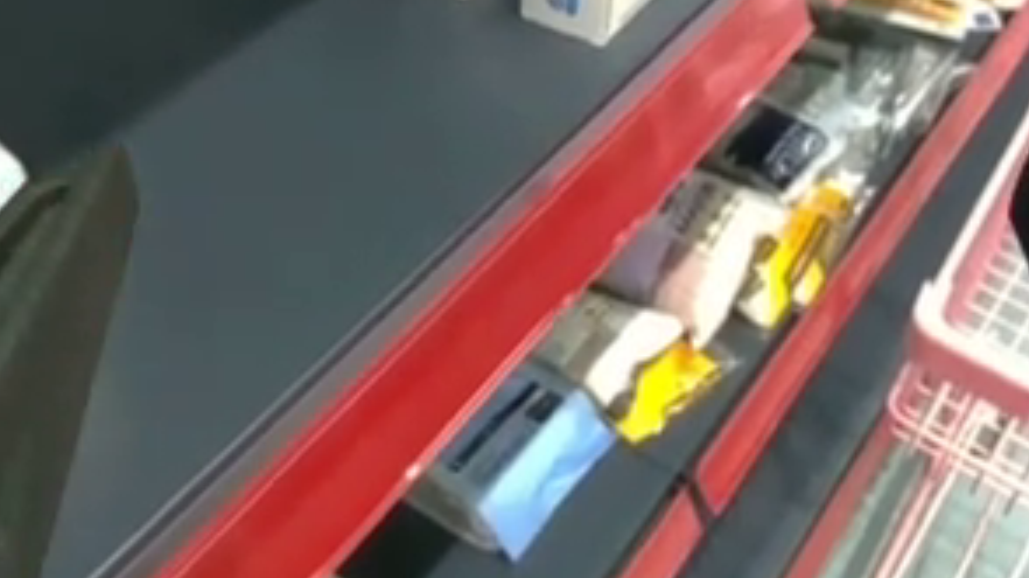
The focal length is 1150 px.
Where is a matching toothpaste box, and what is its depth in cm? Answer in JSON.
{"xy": [533, 443], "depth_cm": 75.9}
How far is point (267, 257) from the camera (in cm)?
35.6
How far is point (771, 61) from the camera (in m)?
0.490
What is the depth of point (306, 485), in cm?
31.3
